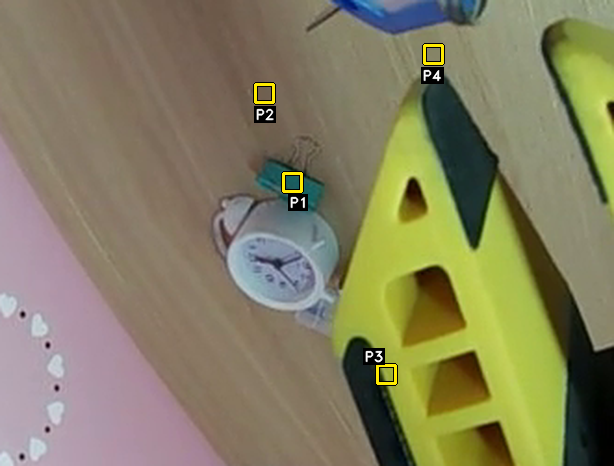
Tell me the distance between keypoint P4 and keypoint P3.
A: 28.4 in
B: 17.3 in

B

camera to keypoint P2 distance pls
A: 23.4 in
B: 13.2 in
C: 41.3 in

A

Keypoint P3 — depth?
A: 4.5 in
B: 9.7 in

A

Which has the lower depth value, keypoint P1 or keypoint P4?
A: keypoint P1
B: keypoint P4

B

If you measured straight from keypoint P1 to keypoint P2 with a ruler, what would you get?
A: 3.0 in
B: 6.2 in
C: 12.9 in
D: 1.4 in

A

